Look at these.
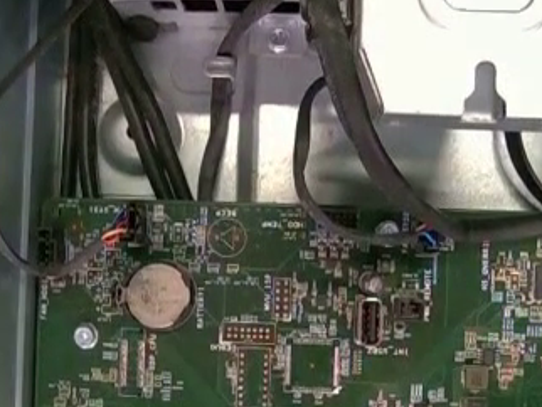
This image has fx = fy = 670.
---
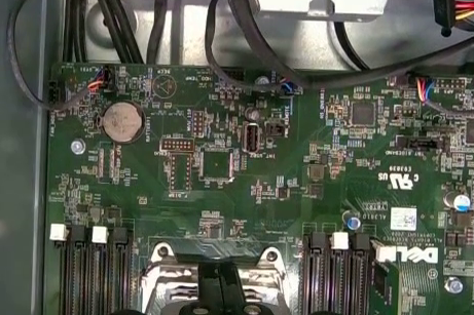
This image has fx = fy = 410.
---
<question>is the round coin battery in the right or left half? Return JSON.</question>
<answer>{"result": "left"}</answer>
